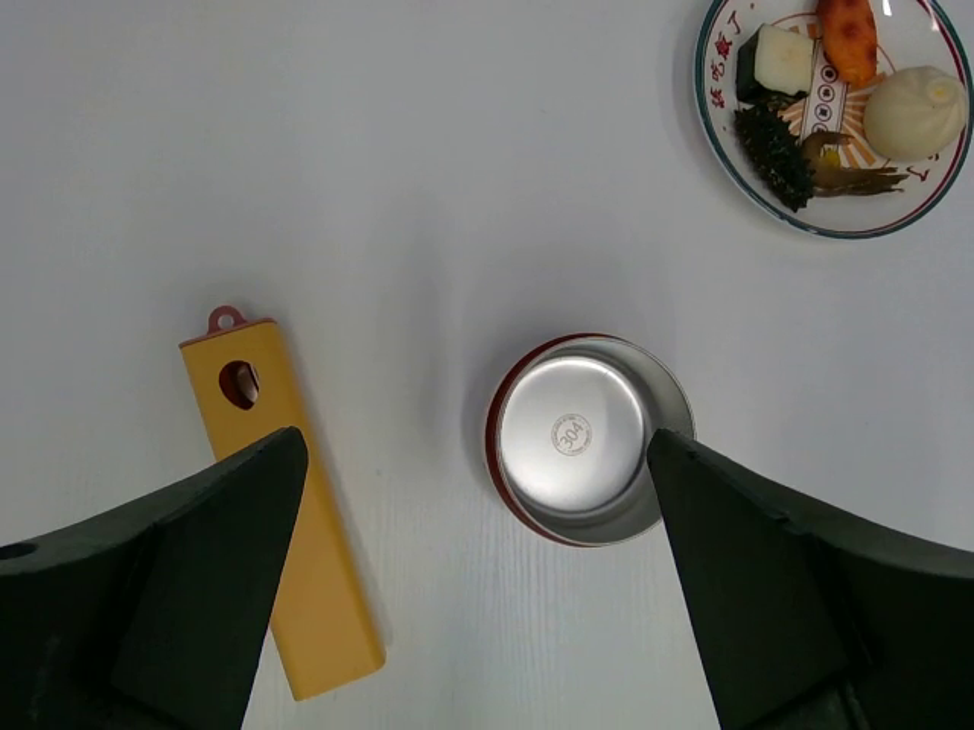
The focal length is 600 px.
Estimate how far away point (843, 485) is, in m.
0.386
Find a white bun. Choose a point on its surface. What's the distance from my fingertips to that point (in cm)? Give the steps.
Where the fingertips would meet: at (481, 447), depth ~ 14.9 cm
White bun: at (915, 110), depth ~ 36.9 cm
Ahead = object depth - fingertip depth = 36.9 - 14.9 = 22.0 cm
Right of the fingertips ~ 27.0 cm
Down from the fingertips ~ -18.3 cm
Distance = sqrt(ahead**2 + right**2 + down**2) = sqrt(22.0**2 + 27.0**2 + (-18.3)**2) = 39.3 cm
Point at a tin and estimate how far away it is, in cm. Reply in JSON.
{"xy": [591, 438], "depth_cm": 36.5}
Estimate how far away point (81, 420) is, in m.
0.324
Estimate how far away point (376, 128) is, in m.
0.360
